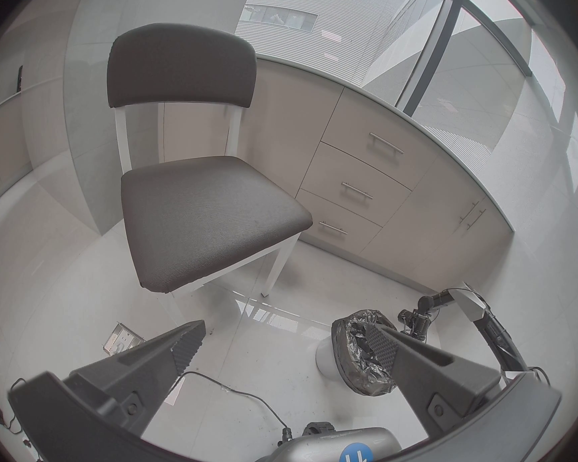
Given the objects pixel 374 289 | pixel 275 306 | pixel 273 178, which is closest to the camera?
pixel 275 306

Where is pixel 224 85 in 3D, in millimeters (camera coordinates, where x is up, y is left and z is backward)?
(399, 171, -370)

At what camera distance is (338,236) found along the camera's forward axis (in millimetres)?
895

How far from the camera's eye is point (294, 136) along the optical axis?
63.9cm

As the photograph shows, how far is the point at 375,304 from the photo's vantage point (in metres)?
0.872

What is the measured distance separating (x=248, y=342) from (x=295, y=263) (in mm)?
459

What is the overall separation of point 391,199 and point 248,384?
914mm

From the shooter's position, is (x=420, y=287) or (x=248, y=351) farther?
(x=420, y=287)

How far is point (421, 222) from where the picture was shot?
0.733m

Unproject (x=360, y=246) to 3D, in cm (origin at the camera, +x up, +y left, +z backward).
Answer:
(-8.2, -39.1, -90.3)

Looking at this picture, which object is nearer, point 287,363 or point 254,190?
point 254,190

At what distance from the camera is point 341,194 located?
0.752 m

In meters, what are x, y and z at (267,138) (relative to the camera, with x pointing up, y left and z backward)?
(0.380, 0.085, -0.663)

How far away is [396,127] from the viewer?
529 millimetres

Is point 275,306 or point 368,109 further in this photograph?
point 275,306

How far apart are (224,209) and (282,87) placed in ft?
1.772

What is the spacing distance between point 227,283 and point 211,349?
0.270 m

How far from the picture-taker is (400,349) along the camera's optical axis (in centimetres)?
6.0

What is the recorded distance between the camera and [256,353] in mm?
519

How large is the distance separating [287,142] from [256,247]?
20.70 inches

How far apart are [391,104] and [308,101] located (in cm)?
70.8

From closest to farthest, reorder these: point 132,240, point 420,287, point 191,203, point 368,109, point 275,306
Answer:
point 132,240 → point 191,203 → point 368,109 → point 275,306 → point 420,287

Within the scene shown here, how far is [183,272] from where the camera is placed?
212 millimetres
